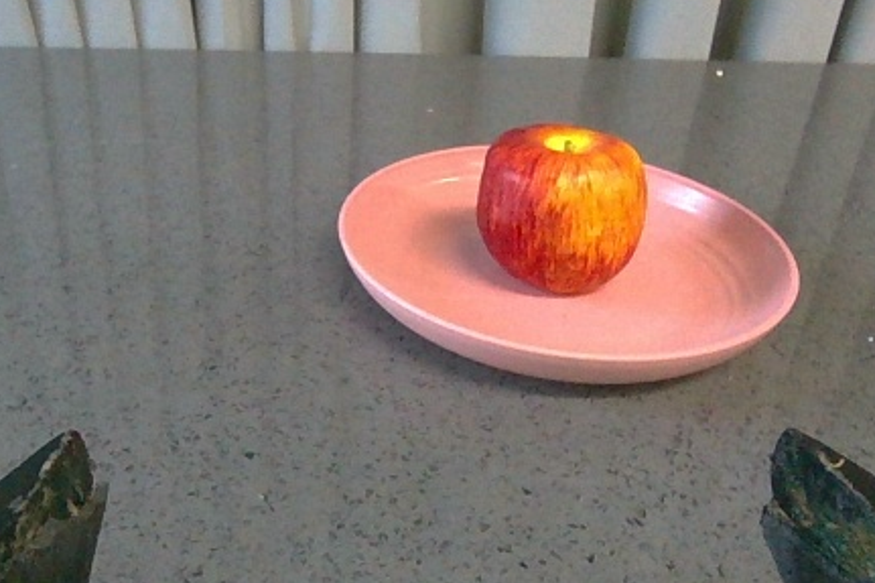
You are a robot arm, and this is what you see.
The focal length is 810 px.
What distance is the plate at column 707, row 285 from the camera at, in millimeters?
354 millimeters
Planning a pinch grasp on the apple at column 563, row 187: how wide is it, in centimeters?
6.9 centimeters
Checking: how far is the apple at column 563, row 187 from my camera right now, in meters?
0.317 meters
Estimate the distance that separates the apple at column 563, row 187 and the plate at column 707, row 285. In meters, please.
0.091 meters
